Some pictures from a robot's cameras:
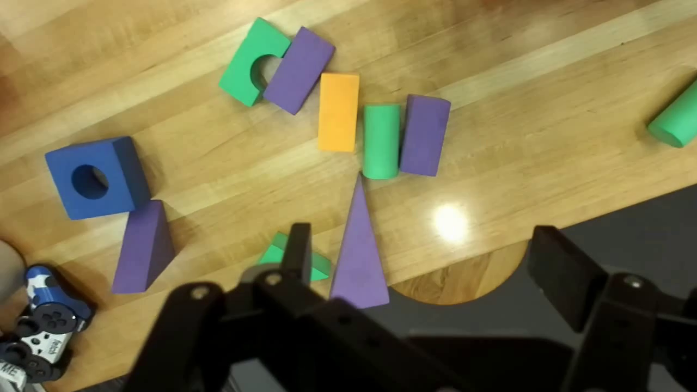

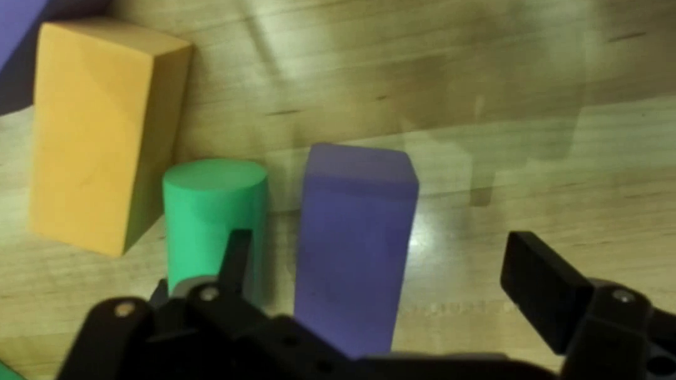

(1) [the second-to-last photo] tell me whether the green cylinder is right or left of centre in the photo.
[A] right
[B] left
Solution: [A] right
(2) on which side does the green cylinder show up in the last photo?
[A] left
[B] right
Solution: [A] left
